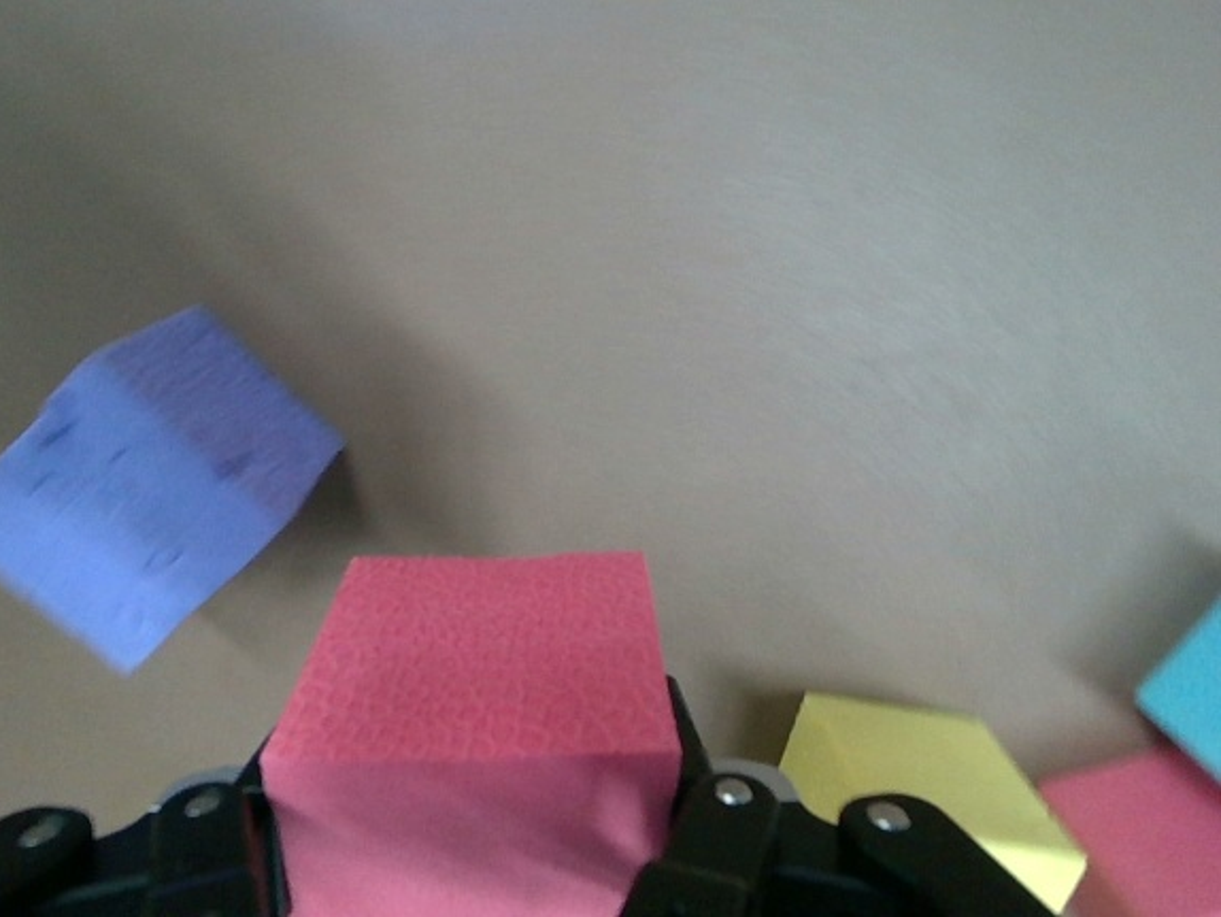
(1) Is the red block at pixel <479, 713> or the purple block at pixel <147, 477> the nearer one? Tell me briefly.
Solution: The red block, by the look of it.
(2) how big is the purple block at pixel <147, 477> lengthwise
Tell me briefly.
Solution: I'd put the purple block at pixel <147, 477> at 0.083 m.
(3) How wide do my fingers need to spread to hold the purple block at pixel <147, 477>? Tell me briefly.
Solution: Around 0.057 m across.
